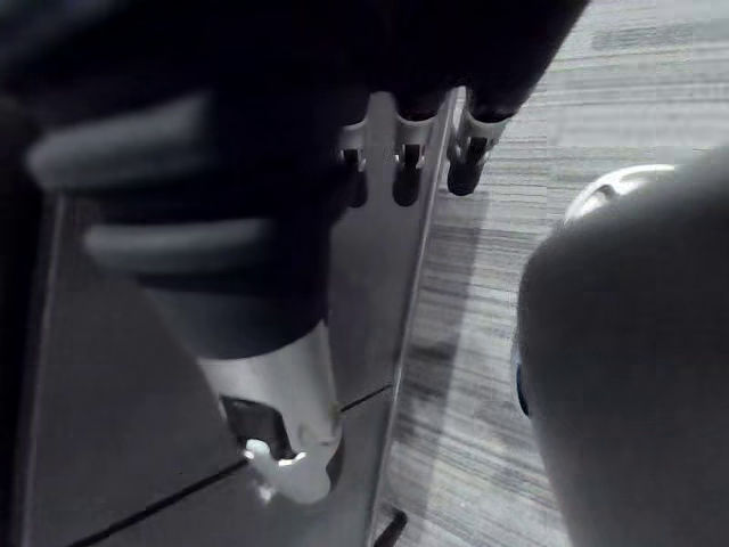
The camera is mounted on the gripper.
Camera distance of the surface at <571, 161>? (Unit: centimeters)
Approx. 52.3 cm.
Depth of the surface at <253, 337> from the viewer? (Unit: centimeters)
Approx. 6.4 cm.
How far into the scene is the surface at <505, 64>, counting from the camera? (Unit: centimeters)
Approx. 7.8 cm.
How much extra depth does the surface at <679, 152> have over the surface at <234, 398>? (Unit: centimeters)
Approx. 39.7 cm.
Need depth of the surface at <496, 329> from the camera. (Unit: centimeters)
Approx. 56.1 cm.
